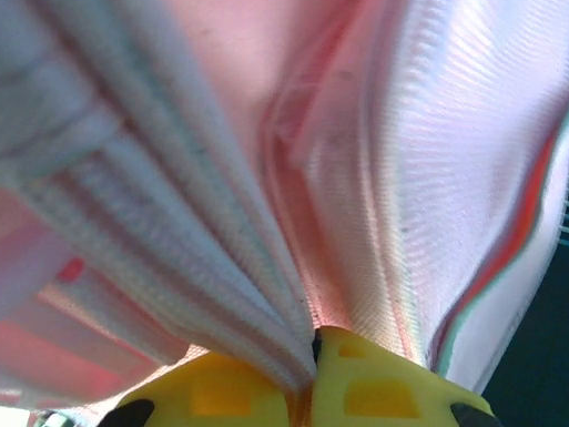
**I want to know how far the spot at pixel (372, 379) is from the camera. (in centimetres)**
7.0cm

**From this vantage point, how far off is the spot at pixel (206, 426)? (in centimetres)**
5.9cm

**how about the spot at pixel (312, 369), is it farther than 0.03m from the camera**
yes

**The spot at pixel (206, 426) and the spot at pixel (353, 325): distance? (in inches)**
1.6in

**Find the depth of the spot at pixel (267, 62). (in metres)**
0.084m

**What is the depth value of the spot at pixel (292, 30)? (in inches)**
3.3in

